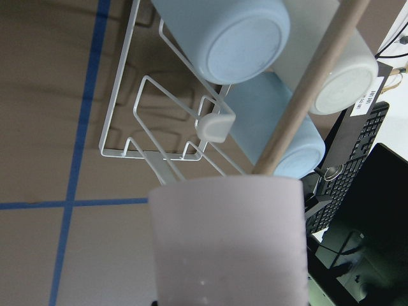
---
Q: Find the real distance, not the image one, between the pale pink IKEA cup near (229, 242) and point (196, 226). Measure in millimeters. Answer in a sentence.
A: The actual distance between the pale pink IKEA cup near (229, 242) and point (196, 226) is close to 11 mm.
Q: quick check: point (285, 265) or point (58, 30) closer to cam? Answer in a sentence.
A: Comparing how far point (285, 265) and point (58, 30) are from the camera, the nearer is point (285, 265).
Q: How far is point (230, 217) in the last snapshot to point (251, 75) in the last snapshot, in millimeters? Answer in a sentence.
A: A string stretched from point (230, 217) in the last snapshot to point (251, 75) in the last snapshot would measure 116 mm.
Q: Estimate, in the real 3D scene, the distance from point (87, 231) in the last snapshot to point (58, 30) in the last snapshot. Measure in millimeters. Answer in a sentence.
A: The vector from point (87, 231) in the last snapshot to point (58, 30) in the last snapshot has a length of 259 mm.
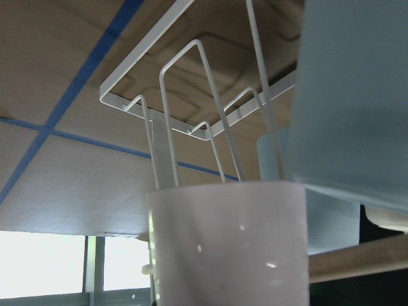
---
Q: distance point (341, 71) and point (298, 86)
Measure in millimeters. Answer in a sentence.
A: The 3D distance between point (341, 71) and point (298, 86) comes to 15 mm.
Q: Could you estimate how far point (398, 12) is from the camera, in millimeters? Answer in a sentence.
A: The camera is separated from point (398, 12) by 76 mm.
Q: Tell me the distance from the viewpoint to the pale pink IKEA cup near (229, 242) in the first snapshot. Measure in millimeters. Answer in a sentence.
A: The z-distance from the camera to the pale pink IKEA cup near (229, 242) in the first snapshot is 84 mm.
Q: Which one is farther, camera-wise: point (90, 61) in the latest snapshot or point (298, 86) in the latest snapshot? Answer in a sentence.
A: For point (90, 61) in the latest snapshot versus point (298, 86) in the latest snapshot, the deeper object is point (90, 61) in the latest snapshot.
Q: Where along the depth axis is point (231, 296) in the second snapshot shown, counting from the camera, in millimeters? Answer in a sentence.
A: Point (231, 296) in the second snapshot shown lies at roughly 98 mm from the camera.
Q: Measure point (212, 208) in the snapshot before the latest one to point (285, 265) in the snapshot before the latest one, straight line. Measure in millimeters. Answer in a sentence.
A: The 3D distance between point (212, 208) in the snapshot before the latest one and point (285, 265) in the snapshot before the latest one comes to 29 mm.
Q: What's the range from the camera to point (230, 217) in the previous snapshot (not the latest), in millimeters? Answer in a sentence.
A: The range from the camera to point (230, 217) in the previous snapshot (not the latest) is 84 mm.
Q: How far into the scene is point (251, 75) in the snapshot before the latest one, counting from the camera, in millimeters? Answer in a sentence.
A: From where the picture was taken, point (251, 75) in the snapshot before the latest one is about 178 mm away.
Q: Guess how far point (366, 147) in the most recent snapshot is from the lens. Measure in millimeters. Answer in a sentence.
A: Point (366, 147) in the most recent snapshot appears at a camera distance of 78 mm.
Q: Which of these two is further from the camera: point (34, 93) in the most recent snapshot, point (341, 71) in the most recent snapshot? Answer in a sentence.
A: Of the two, point (34, 93) in the most recent snapshot and point (341, 71) in the most recent snapshot, the farther is point (34, 93) in the most recent snapshot.
